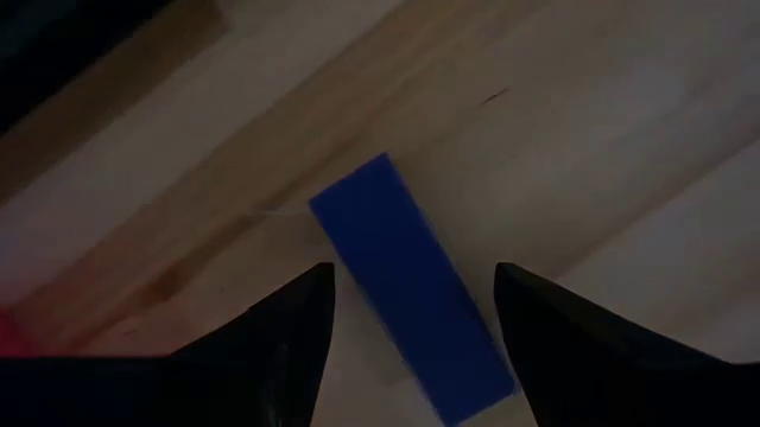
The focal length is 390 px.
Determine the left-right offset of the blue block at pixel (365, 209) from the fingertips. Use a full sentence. To be in line with the blue block at pixel (365, 209), the fingertips should slide 0.015 m to the left.
